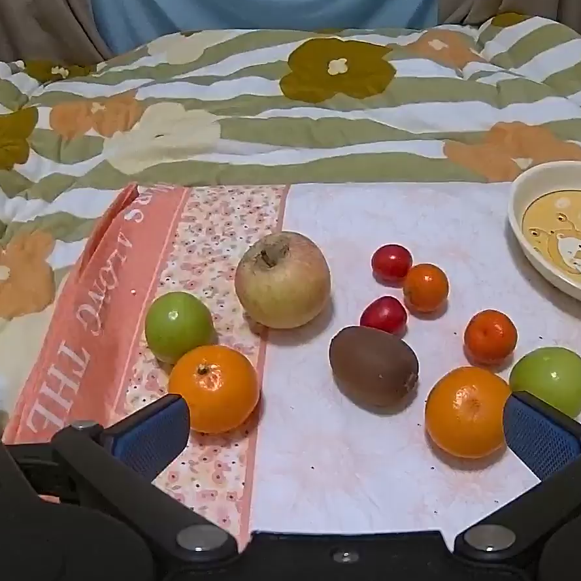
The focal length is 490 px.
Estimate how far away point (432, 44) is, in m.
1.144
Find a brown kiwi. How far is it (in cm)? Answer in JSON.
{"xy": [374, 365], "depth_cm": 31.5}
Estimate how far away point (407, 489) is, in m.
0.289
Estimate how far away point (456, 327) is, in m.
0.374
